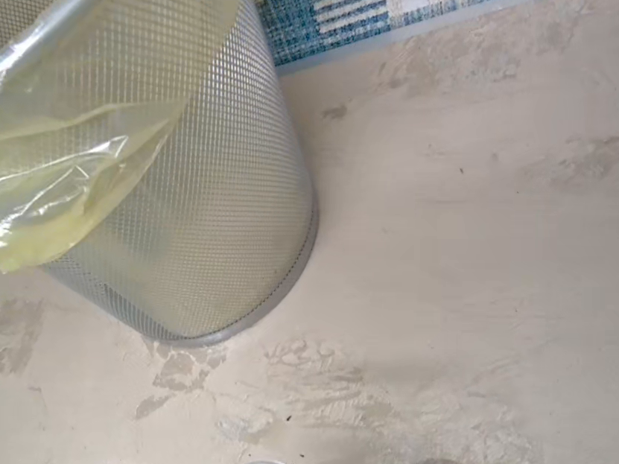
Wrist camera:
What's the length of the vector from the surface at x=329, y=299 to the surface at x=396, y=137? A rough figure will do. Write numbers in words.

Fifteen centimetres

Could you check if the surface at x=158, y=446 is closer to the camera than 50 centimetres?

Yes

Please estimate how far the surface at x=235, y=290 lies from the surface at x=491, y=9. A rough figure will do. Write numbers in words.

Thirty-four centimetres

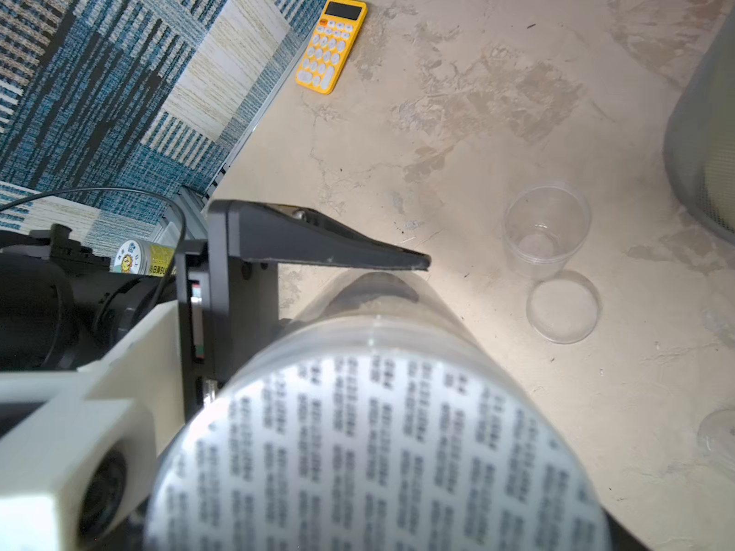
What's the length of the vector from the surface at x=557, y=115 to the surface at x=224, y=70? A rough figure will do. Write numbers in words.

Fifty-five centimetres

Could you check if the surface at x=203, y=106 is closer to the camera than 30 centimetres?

No

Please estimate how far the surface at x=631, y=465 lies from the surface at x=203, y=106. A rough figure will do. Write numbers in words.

Seventy-eight centimetres

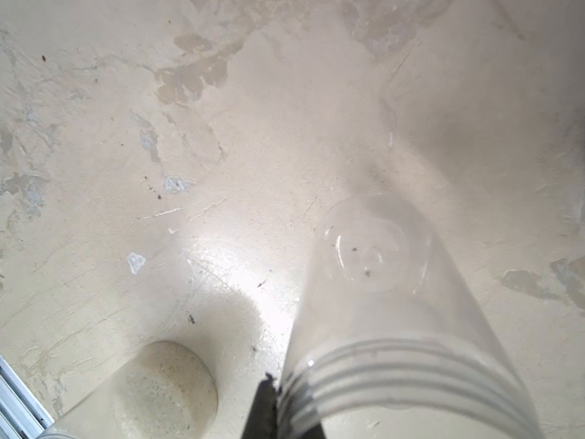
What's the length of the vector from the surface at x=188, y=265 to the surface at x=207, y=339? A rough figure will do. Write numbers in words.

Six centimetres

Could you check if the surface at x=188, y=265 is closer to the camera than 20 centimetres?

No

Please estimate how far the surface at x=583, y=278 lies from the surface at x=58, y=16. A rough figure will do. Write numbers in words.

Forty-one centimetres

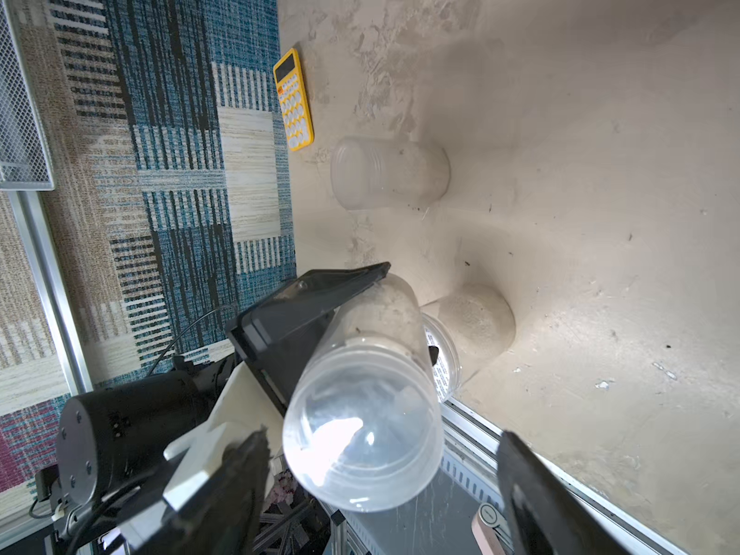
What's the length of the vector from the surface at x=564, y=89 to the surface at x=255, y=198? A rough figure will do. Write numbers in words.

Sixty-two centimetres

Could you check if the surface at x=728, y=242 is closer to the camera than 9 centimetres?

No

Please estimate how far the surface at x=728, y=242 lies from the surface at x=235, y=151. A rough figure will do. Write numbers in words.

Seventy-two centimetres

